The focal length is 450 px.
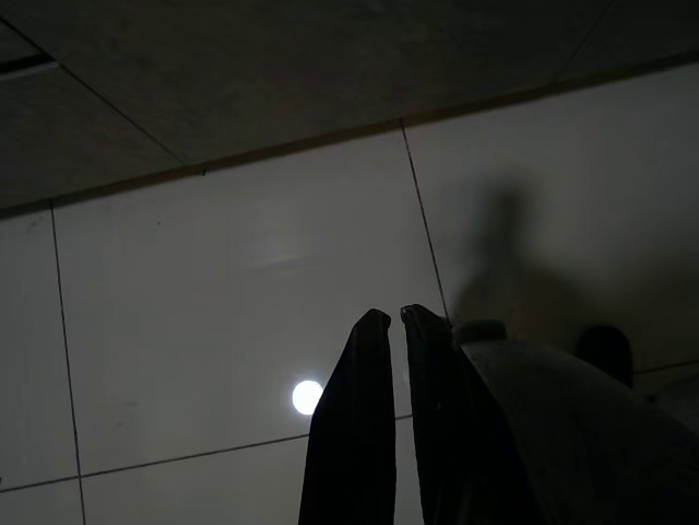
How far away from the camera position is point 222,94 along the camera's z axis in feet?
1.466

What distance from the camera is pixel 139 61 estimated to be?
0.374 metres

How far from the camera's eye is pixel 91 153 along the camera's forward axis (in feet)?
1.684

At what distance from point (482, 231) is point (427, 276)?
0.098 metres

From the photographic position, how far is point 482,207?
62.0 cm

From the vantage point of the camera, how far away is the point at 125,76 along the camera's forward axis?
389mm

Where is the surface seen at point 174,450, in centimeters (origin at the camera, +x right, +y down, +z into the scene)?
(-25.7, 27.0, 63.0)

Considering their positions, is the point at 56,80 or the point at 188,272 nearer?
the point at 56,80

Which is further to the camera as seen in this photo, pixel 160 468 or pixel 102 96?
pixel 160 468

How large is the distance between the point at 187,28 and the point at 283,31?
76 mm

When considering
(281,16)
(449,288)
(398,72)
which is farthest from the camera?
(449,288)

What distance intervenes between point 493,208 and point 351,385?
0.586 m

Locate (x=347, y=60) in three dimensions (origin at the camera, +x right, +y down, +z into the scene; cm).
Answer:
(-0.6, -19.5, 43.1)

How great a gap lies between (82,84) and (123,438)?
0.489m

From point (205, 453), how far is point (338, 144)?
0.480 m

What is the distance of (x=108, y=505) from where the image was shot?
627 millimetres

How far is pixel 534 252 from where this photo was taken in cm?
61.2

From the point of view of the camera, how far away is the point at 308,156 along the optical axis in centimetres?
64.8

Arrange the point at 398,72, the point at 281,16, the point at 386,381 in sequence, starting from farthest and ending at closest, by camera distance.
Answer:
the point at 398,72 → the point at 281,16 → the point at 386,381

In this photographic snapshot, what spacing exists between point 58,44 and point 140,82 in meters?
0.072

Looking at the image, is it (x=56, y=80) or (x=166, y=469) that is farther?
(x=166, y=469)

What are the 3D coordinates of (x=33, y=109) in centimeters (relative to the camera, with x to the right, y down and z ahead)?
(-30.1, -14.1, 41.4)

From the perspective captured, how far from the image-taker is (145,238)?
0.664 meters
